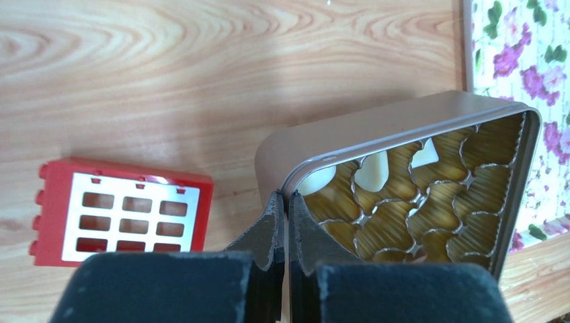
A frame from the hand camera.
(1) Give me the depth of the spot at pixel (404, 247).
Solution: 22.0 cm
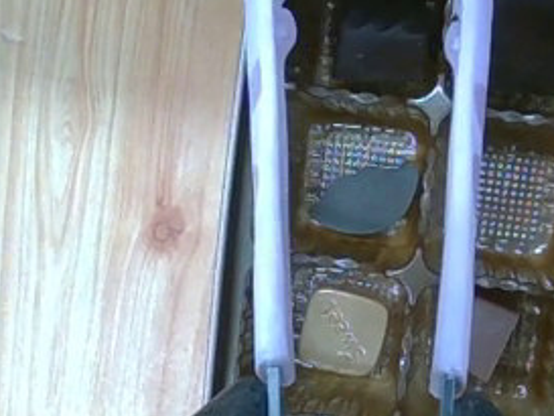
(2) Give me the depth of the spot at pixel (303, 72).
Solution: 25.9 cm
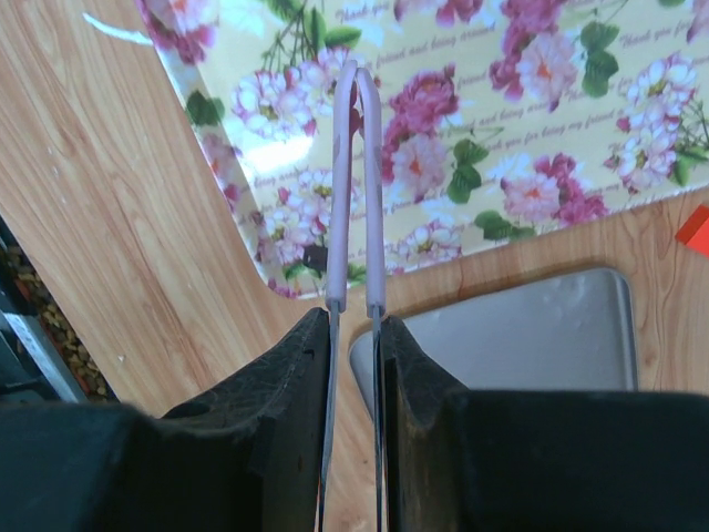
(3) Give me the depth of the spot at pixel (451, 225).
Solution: 27.7 cm
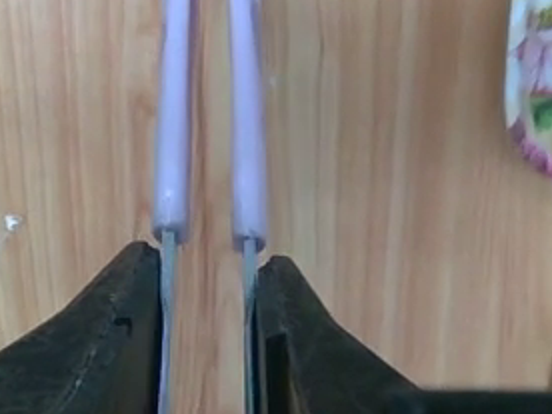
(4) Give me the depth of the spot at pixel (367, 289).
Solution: 23.5 cm
